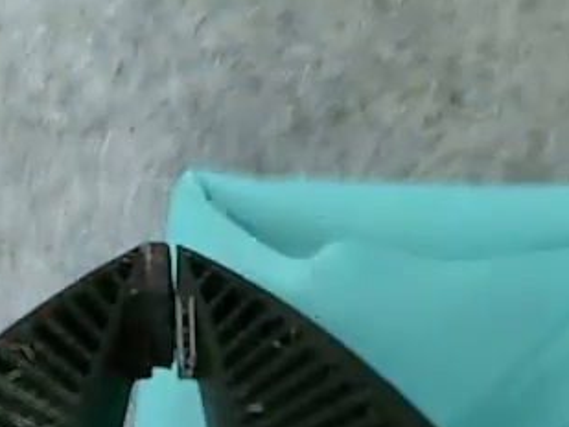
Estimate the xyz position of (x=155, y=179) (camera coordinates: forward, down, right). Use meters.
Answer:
(0.167, -0.007, -0.026)

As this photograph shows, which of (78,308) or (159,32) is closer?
(78,308)

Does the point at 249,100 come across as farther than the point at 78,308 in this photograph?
Yes

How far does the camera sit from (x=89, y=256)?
0.167m

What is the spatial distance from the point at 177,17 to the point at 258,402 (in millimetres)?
92

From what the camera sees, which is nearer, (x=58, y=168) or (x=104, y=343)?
(x=104, y=343)

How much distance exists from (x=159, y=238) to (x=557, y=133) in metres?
0.088

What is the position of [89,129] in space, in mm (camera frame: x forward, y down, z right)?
(163, -16, -39)

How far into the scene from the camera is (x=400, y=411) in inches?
3.73

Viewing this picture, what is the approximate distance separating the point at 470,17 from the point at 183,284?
0.095 m

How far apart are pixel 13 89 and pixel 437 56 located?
0.087 metres

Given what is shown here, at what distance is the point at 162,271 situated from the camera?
0.387 ft

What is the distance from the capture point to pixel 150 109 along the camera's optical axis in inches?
6.50

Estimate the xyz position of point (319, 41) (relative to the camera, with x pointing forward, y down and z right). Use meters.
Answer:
(0.171, -0.035, 0.007)

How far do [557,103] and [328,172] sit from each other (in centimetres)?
5.2

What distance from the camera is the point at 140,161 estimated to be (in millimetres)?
166

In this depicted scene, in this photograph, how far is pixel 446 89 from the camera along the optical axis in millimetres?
178

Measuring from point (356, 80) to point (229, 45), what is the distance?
28 mm

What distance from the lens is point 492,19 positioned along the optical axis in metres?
0.178

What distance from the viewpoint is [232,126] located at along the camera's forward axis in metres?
0.169

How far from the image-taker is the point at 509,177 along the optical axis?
0.606ft
